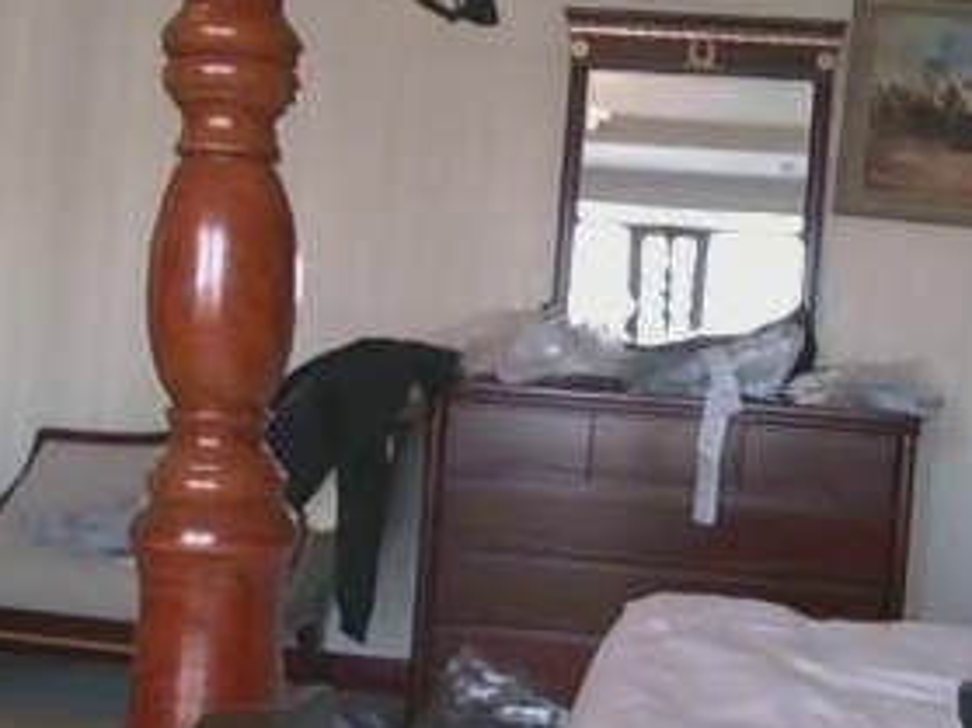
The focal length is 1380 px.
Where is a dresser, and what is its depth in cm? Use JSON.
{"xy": [559, 492], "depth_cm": 330.4}
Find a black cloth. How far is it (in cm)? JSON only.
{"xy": [343, 405], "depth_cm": 302.1}
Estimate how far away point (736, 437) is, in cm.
325.4
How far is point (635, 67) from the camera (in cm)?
371.4
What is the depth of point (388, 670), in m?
3.513
